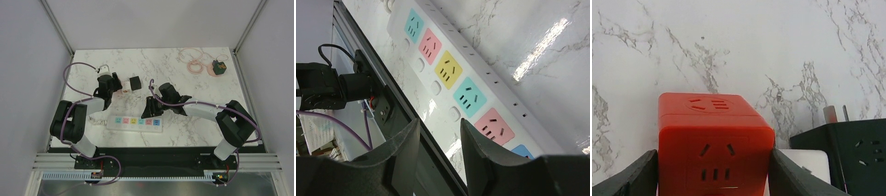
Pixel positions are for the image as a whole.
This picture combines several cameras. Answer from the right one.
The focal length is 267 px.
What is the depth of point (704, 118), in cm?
13.5
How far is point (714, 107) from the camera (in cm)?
15.4
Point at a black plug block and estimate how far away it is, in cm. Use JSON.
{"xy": [865, 160], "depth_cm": 18.6}
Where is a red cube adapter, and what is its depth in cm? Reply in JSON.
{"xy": [713, 157], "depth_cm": 13.1}
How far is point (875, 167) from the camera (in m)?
0.186
